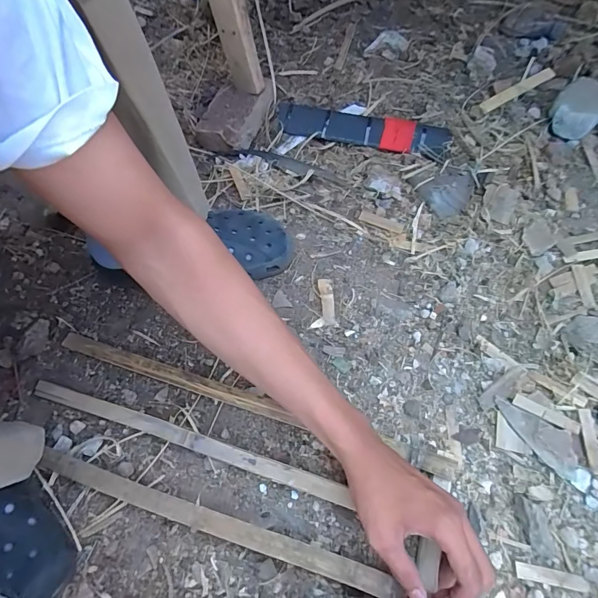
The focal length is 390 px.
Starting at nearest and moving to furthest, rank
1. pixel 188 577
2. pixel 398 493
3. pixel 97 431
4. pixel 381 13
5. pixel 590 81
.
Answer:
pixel 398 493, pixel 188 577, pixel 97 431, pixel 590 81, pixel 381 13

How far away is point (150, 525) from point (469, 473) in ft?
1.15

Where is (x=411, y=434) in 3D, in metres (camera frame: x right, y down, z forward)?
(0.131, 0.158, 0.453)

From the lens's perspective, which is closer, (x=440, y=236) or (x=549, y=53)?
(x=440, y=236)

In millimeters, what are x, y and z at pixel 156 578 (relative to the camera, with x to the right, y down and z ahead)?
(-143, 281, 391)

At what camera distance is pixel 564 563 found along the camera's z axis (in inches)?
14.82

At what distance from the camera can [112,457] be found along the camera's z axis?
1.470 feet

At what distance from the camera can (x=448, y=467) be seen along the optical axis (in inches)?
16.16

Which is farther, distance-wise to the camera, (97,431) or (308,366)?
(97,431)

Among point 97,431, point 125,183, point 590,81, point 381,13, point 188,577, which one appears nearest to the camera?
point 125,183

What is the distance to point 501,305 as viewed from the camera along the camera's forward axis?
53.3 centimetres

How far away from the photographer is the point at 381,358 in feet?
1.62

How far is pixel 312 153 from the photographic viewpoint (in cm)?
66.9

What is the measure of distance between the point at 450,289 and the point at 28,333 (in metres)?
0.57

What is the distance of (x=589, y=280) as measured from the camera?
524mm

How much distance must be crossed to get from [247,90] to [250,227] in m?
0.31

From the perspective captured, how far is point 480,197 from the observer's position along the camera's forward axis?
595 mm

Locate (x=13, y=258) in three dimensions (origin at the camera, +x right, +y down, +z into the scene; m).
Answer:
(-0.428, -0.060, 0.581)

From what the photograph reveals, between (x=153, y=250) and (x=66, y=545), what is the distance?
1.060 feet

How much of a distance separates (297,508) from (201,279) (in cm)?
27.0

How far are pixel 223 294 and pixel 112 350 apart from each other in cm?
25.3

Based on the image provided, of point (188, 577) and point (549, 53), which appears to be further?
point (549, 53)

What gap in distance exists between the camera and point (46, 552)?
0.38 metres
